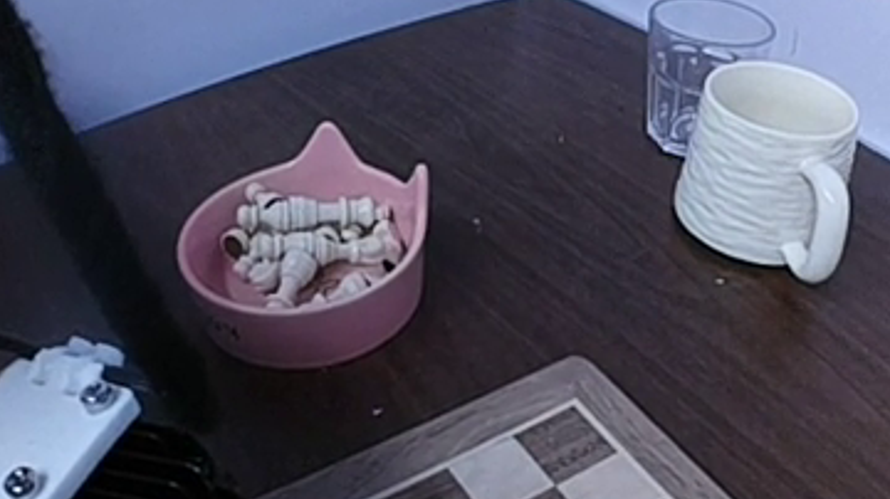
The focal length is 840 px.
Q: width of the pink bowl at (305, 337)?
A: Something like 127 mm.
Q: What is the direct line distance between the cream mug at (760, 193) and the pink bowl at (305, 337)?
A: I get 246 mm.
Q: how far away is the pink bowl at (305, 337) from the camera in this shot
A: 378 mm, roughly.
Q: Along the viewing direction, how far away is the cream mug at (760, 193)?
A: 434 mm, roughly.
